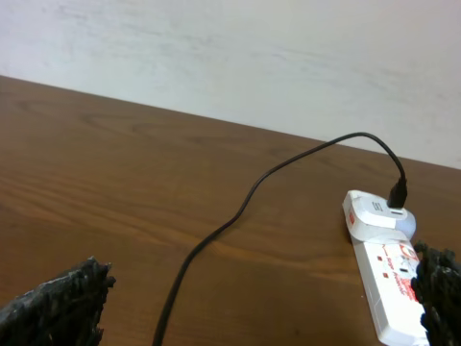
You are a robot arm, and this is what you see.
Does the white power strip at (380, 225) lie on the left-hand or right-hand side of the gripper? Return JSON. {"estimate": "right"}
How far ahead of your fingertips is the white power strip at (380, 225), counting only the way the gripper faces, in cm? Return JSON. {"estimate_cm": 20.3}
